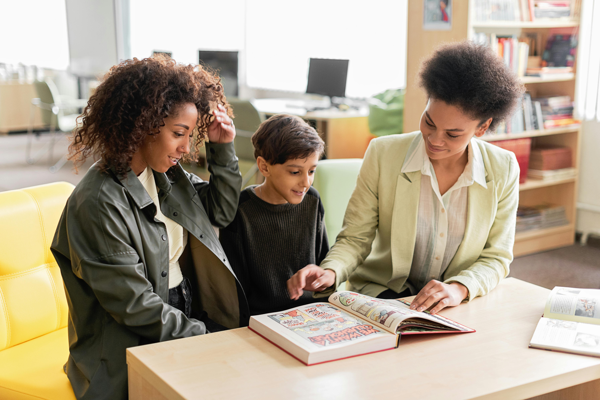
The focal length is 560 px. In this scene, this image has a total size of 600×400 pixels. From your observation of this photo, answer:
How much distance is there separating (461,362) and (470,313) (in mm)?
265

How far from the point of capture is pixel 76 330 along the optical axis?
126 centimetres

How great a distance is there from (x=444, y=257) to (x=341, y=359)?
26.0 inches

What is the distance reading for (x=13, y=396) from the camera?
129cm

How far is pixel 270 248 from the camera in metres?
1.64

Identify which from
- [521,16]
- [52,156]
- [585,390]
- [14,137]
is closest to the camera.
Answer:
[585,390]

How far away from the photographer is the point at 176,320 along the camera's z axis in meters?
1.25

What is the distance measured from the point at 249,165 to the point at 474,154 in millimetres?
2871

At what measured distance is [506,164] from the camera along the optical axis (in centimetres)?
158

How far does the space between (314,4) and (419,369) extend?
5244 millimetres

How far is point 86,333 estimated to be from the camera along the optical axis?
126 cm

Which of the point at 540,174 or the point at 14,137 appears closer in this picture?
the point at 540,174

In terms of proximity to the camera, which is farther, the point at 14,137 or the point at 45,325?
the point at 14,137

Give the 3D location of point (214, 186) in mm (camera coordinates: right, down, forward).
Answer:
(-230, -38, 1511)

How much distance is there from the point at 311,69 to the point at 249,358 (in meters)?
4.03

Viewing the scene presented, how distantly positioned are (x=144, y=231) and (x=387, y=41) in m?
4.17

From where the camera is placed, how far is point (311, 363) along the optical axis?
104cm

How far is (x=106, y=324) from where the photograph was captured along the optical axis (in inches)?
49.1

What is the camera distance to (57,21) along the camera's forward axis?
8.14 m

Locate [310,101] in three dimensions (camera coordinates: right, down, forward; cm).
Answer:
(9, -91, 514)

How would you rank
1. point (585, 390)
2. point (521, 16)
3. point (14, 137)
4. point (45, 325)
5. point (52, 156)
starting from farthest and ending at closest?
1. point (14, 137)
2. point (52, 156)
3. point (521, 16)
4. point (45, 325)
5. point (585, 390)

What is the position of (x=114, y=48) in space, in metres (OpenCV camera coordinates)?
(-2.60, -2.13, 7.82)

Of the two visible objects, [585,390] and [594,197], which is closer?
[585,390]
